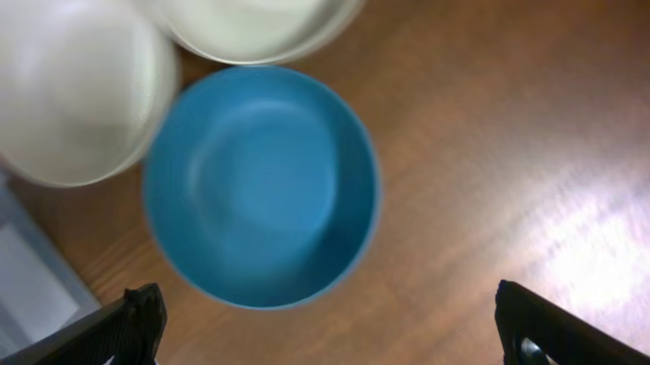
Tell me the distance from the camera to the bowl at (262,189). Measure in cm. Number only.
31.8
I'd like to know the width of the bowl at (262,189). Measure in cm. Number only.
20.1
